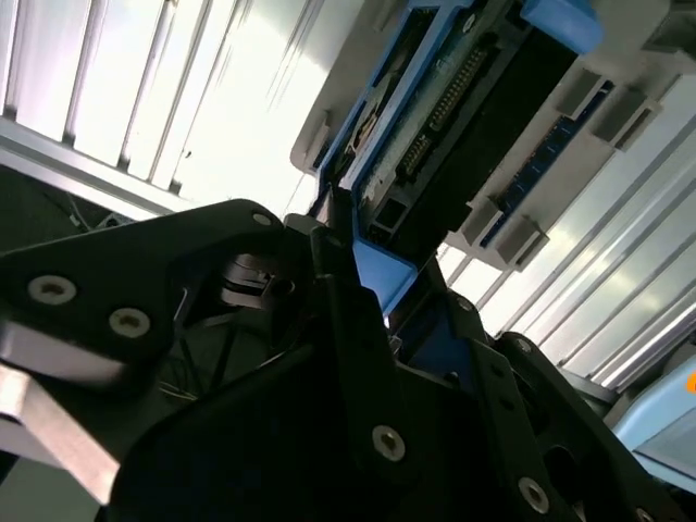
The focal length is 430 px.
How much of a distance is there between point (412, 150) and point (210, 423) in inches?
3.53

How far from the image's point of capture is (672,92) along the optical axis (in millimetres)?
305

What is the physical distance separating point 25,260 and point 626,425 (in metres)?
0.513

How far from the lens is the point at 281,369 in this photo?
7.7 centimetres

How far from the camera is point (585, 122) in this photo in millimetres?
279

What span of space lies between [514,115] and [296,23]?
0.719 ft

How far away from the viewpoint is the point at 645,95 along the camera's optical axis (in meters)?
0.280

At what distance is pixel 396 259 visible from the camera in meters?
0.122

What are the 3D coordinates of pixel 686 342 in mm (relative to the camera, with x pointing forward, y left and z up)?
(408, -326, -79)

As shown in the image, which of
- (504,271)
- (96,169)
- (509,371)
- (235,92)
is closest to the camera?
(509,371)

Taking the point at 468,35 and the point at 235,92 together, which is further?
the point at 235,92

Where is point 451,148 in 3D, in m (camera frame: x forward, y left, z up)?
(0.115, -0.028, 0.030)

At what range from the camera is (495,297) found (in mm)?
392

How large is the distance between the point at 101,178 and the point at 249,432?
33.0cm

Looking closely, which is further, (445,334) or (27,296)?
(445,334)

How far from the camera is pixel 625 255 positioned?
37.1cm

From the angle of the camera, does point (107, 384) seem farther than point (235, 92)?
No

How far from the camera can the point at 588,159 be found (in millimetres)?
322

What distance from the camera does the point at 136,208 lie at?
1.114 feet

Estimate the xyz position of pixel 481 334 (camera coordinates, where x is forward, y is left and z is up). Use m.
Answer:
(0.113, -0.036, -0.020)

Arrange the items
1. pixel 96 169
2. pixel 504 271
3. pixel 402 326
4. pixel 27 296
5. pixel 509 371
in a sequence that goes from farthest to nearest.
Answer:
pixel 504 271, pixel 96 169, pixel 402 326, pixel 509 371, pixel 27 296

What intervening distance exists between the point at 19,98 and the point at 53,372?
329 mm
